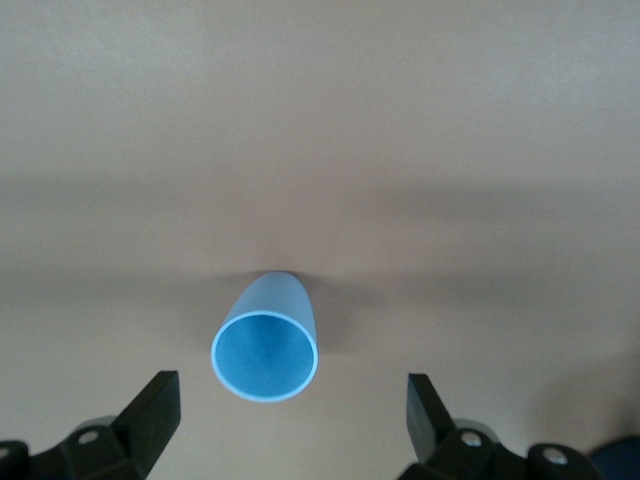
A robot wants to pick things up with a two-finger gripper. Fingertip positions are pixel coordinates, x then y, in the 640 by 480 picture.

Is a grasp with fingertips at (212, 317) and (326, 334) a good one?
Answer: Yes

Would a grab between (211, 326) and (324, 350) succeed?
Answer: Yes

